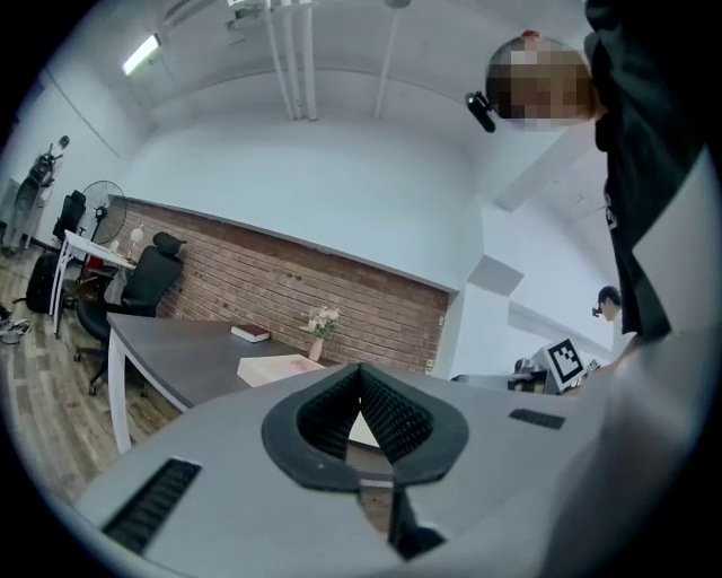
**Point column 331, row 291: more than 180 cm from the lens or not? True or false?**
False.

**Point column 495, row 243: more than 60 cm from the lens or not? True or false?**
True.

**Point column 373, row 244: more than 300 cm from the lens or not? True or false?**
False.

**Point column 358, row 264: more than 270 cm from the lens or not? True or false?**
False.

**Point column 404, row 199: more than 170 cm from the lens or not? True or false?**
False.

